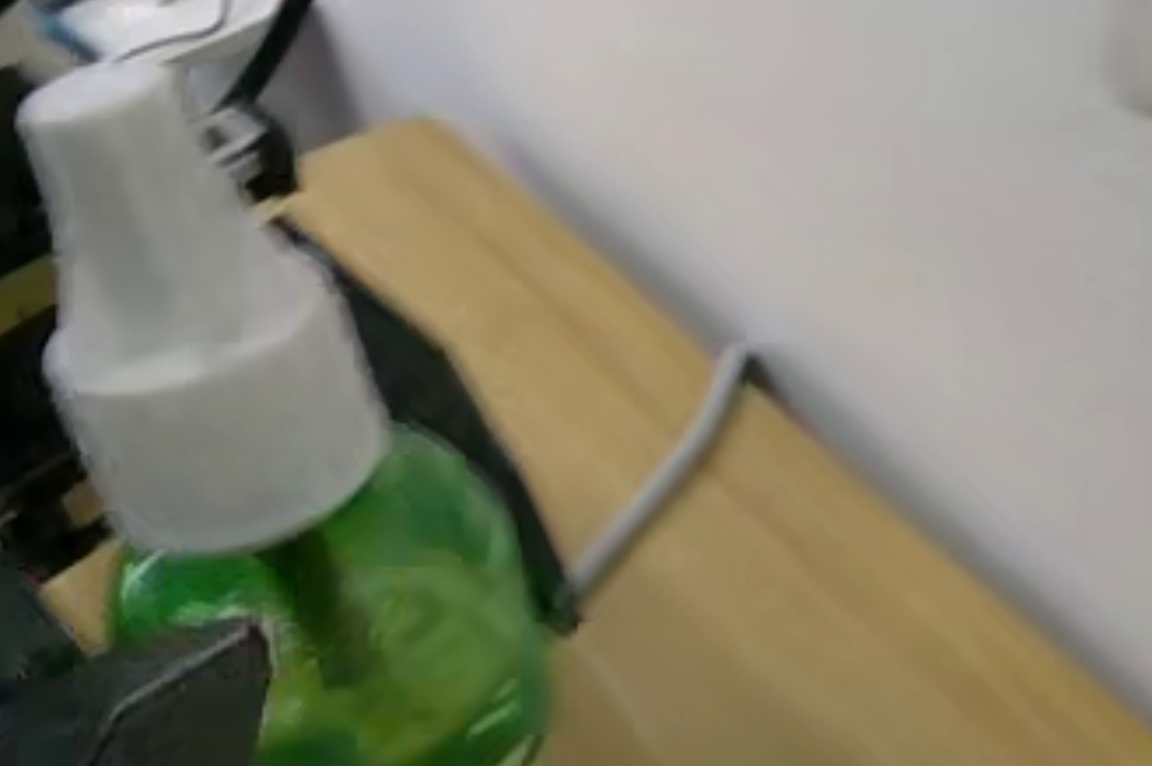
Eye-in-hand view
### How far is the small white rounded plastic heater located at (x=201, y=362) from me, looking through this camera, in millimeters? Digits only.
120

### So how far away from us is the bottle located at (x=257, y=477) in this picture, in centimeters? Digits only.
12.7

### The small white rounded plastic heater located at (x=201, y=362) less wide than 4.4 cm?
yep

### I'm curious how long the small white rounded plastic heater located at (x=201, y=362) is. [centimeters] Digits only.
4.5

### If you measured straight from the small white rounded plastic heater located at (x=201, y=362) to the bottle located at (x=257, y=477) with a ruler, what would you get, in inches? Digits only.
0.5

